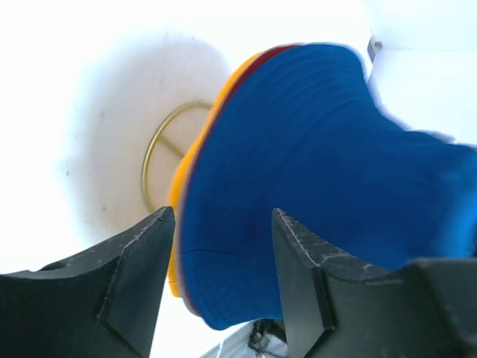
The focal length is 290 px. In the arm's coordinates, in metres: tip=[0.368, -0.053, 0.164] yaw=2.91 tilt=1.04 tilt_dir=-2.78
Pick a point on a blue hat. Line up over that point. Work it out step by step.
Blue hat: at (300, 143)
Where the gripper would land: (77, 163)
Gap right in the image ≈ 0.064 m
Gap up in the image ≈ 0.026 m
Image right, in the arm's axes = (cos(yaw), sin(yaw)) = (cos(2.91), sin(2.91)) = (-0.973, 0.230)
Image up, in the arm's axes = (-sin(yaw), cos(yaw)) = (-0.230, -0.973)
Move = gap right × image right + gap up × image up = 0.064 × (-0.973, 0.230) + 0.026 × (-0.230, -0.973) = (-0.068, -0.011) m
Target = tip + move = (0.368, -0.053) + (-0.068, -0.011) = (0.300, -0.064) m
Distance to move = √((-0.068)² + (-0.011)²) = 0.069 m
Lined up before the move (within 0.02 m)? 0.069 ≥ 0.02, so no
